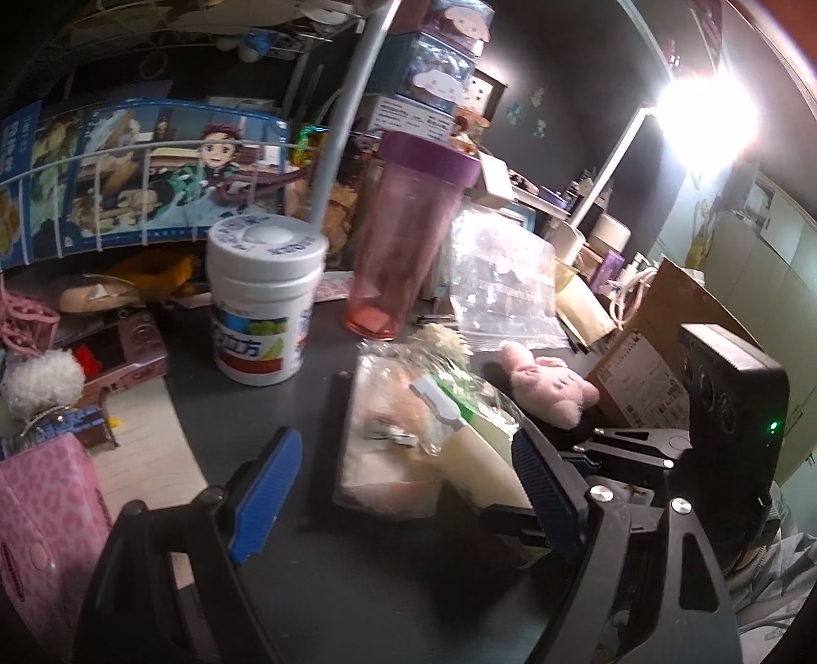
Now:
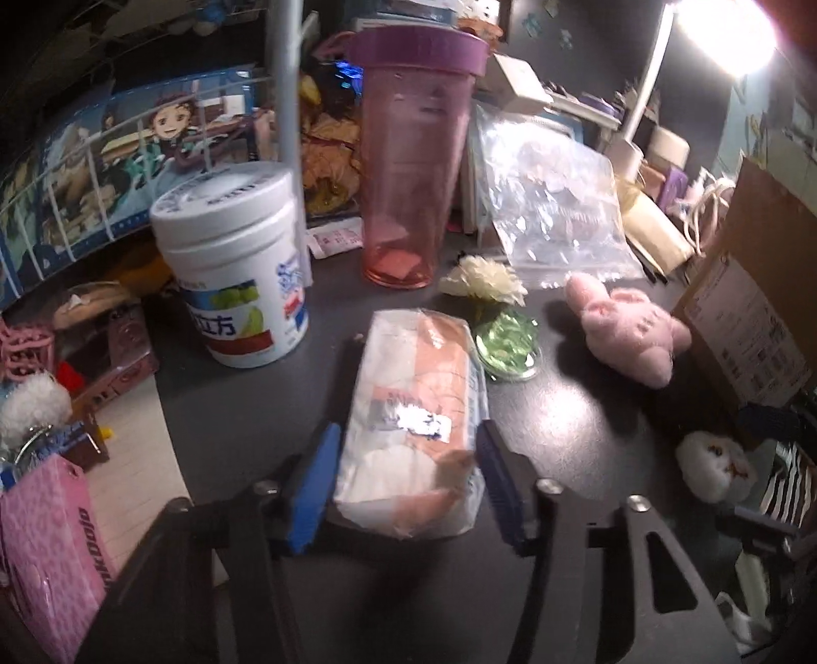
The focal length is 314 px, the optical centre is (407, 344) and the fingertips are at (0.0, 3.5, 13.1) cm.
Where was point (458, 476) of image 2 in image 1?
[427, 475]
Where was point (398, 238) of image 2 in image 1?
[376, 298]
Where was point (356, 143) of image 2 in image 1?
[351, 208]
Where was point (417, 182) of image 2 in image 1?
[404, 260]
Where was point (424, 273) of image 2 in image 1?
[390, 329]
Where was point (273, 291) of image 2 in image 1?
[295, 329]
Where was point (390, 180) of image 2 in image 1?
[385, 255]
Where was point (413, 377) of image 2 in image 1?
[392, 405]
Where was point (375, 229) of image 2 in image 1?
[362, 289]
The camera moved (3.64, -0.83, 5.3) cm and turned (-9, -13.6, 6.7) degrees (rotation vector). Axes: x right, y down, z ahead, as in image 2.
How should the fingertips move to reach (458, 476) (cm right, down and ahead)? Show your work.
Match in image 1: (427, 475)
Lens distortion: small
Corrected for the turn = (427, 475) rotated by (9, 13.6, -6.7) degrees = (514, 417)
Shift in y = 417 − 476 = -59 px
Pixels from centre = 417 − 344 = 73 px
Depth = (focal length × move down − pixels from centre × move ahead) / shift = (314 × (-0.83) − 73 × 5.3) / (-59) = (-260.62 − 386.9) / (-59) = -647.52 / (-59) = 11.0 cm
Right of the camera ≈ 1.9 cm
Down from the camera ≈ 5.0 cm
Offset = (right, down, depth) − fingertips = (1.9, 5.0, 11.0) − (0.0, 3.5, 13.1) = (1.9, 1.5, -2.1) cm
Is that point where the fingertips would close? yes
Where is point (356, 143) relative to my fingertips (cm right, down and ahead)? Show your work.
Match in image 1: (351, 208)
Lens distortion: significant, but it mostly cancels in the depth
Corrected for the turn = (351, 208) rotated by (9, 13.6, -6.7) degrees = (405, 152)
Shift in x = 405 − 356 = 49 px
Pixels from centre = 405 − 407 = -2 px
Depth = (focal length × move right − pixels from centre × move ahead) / shift = (314 × 3.64 − (-2) × 5.3) / 49 = (1142.96 − (-10.6)) / 49 = 1153.56 / 49 = 23.5 cm
Right of the camera ≈ -4.5 cm
Down from the camera ≈ -17.9 cm
Offset = (right, down, depth) − fingertips = (-4.5, -17.9, 23.5) − (0.0, 3.5, 13.1) = (-4.5, -21.4, 10.4) cm
Is that point where the fingertips would close? no
